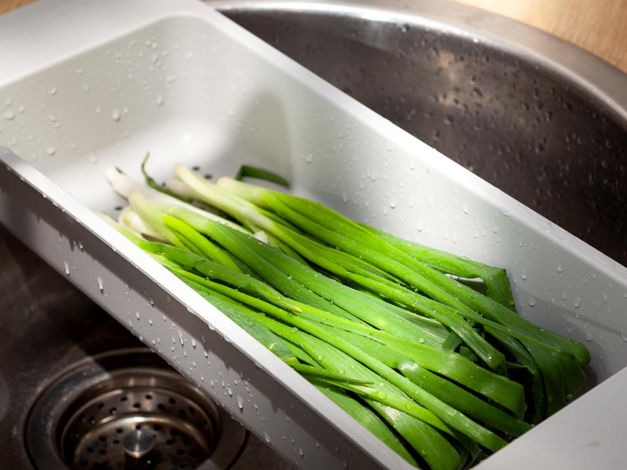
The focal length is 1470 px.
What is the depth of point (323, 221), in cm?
72.0
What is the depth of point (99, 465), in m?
0.756
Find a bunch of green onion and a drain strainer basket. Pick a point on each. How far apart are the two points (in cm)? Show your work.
Bunch of green onion: pixel (361, 312), depth ≈ 65.9 cm
Drain strainer basket: pixel (129, 432), depth ≈ 76.8 cm
Difference in the image plane ≈ 13.5 cm
Depth difference = 76.8 − 65.9 = 10.9 cm
Straight-line distance = √(difference in the image plane² + depth difference²) = √(13.5² + 10.9²) = 17.4 cm
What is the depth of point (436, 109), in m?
0.823
